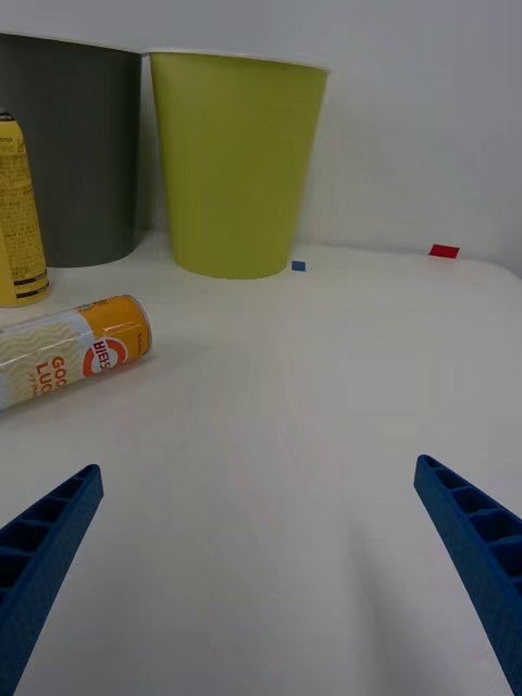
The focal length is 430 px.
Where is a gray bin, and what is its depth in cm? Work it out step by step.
Location: (81, 124)
Endpoints: (70, 42), (70, 265)
Size in the image = 265 − 42 = 223 px
Real size ≈ 22.4 cm
Depth = focal length × real size / size in the image = 430 × 22.4 / 223 = 43.2 cm
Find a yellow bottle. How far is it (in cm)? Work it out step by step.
Location: (22, 262)
Endpoints: (24, 144), (24, 305)
Size in the image = 305 − 144 = 161 px
Real size ≈ 14.5 cm
Depth = focal length × real size / size in the image = 430 × 14.5 / 161 = 38.7 cm
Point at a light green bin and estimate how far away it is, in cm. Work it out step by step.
Location: (236, 156)
Endpoints: (222, 276), (239, 57)
Size in the image = √((239 − 222)² + (276 − 57)²) = 220 px
Real size ≈ 22.4 cm
Depth = focal length × real size / size in the image = 430 × 22.4 / 220 = 43.8 cm
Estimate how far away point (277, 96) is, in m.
0.411
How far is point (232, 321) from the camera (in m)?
0.428
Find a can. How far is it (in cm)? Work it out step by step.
Location: (42, 356)
Endpoints: (55, 313), (79, 379)
Size in the image = √((79 − 55)² + (379 − 313)²) = 70 px
Real size ≈ 5.0 cm
Depth = focal length × real size / size in the image = 430 × 5.0 / 70 = 30.7 cm
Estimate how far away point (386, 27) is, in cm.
52.3
